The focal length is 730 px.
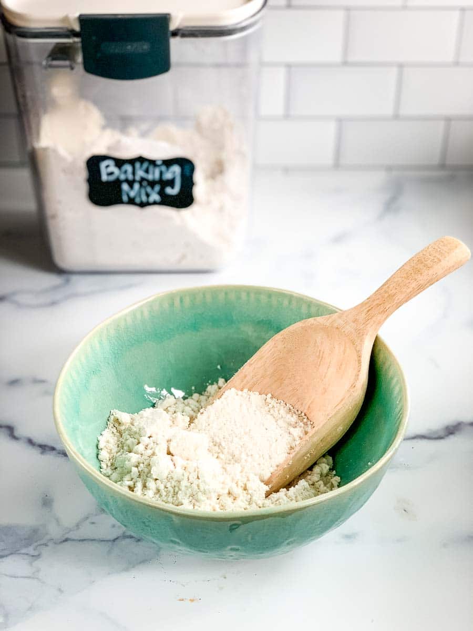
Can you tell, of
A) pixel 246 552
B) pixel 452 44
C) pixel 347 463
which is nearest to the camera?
pixel 246 552

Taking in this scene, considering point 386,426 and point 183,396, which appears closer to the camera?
point 386,426

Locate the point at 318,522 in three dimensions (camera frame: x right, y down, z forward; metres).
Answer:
(0.05, 0.13, 0.46)

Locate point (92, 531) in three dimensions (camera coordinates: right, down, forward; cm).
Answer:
(-11, 17, 56)

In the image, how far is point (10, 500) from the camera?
22.8 inches

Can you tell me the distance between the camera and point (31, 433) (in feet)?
2.11

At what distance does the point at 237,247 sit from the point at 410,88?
348 millimetres

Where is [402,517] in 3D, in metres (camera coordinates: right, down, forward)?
(0.13, 0.16, 0.57)

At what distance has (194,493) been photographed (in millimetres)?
507

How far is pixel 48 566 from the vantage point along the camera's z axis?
0.53m

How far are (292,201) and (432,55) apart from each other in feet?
0.84

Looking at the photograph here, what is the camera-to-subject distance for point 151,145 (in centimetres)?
74

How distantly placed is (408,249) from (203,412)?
40cm

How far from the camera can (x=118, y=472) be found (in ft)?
1.78

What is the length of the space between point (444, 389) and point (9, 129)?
2.11 ft

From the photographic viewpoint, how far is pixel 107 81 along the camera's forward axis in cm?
70

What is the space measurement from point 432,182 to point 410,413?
45 centimetres

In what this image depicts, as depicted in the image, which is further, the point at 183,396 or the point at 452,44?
the point at 452,44

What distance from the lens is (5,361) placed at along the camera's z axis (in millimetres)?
723

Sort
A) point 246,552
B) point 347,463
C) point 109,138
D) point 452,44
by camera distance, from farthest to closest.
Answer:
point 452,44 → point 109,138 → point 347,463 → point 246,552

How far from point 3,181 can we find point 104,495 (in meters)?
0.63

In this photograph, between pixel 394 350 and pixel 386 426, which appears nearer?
pixel 386 426

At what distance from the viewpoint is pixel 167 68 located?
0.70m
